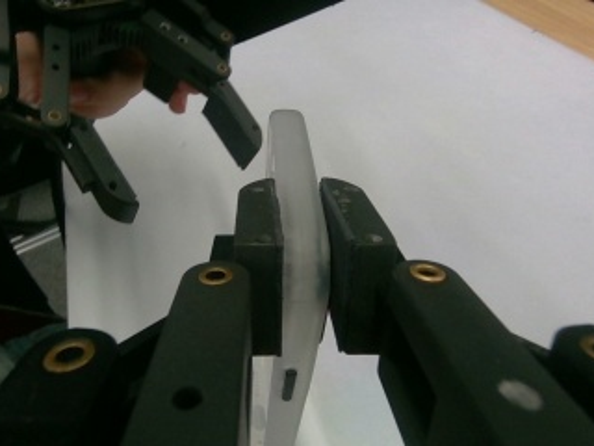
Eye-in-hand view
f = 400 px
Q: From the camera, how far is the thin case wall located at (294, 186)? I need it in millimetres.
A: about 106 millimetres
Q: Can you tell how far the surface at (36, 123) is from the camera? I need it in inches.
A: about 6.0 inches
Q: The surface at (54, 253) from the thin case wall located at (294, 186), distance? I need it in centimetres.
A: about 129.1 centimetres
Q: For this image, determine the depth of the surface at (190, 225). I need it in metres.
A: about 0.338 metres
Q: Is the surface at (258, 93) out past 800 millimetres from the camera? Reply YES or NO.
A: NO
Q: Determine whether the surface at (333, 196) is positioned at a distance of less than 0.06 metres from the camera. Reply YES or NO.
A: NO
